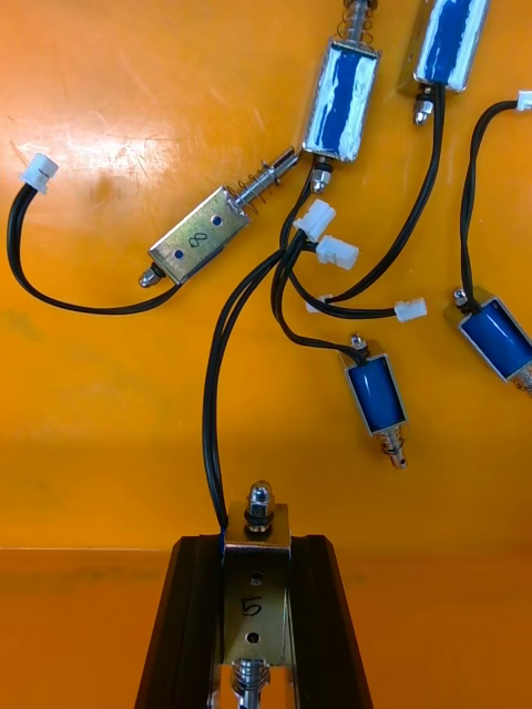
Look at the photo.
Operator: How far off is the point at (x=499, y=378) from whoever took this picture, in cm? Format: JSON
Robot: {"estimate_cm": 16.3}
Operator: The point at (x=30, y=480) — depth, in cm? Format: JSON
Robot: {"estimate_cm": 17.1}
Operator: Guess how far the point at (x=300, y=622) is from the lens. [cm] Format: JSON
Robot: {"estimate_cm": 7.8}
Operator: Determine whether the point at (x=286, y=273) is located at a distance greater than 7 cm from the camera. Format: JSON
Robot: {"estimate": true}
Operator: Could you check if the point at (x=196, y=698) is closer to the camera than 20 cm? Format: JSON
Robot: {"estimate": true}
